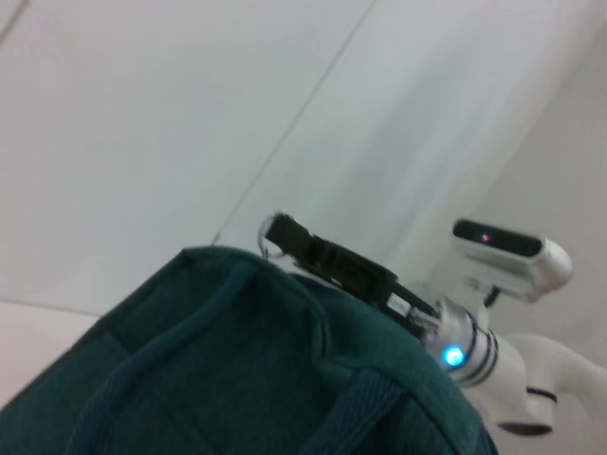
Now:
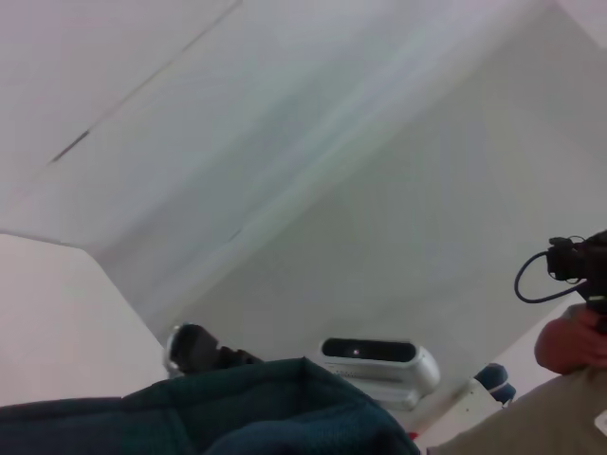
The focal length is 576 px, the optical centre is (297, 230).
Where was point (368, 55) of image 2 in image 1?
[431, 127]
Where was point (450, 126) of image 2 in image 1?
[541, 168]
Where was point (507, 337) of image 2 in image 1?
out of view
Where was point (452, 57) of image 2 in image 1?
[516, 107]
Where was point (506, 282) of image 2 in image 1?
out of view
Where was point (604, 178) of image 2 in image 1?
out of view
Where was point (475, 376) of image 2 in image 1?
out of view
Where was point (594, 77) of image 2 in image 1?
out of view
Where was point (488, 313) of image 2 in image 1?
out of view
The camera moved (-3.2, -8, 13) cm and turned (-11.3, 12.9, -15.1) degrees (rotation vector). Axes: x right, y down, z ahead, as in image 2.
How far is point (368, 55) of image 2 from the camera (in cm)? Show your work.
Match in image 1: (431, 127)
Lens distortion: small
Without the rotation = (431, 127) rotated by (11.3, -12.9, 15.1) degrees = (341, 33)
Shift in x = 341 - 368 = -27 px
Pixels from centre = 341 - 297 = 44 px
Depth = (focal length * move right - pixels from centre * move ahead) / shift = (576 * (-3.2) - 44 * 13) / (-27) = (-1843.2 - 572) / (-27) = -2415.2 / (-27) = 89.5 cm
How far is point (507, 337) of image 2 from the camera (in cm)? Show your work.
Match in image 1: out of view, so can't triangulate
Estimated depth ~ 147.0 cm
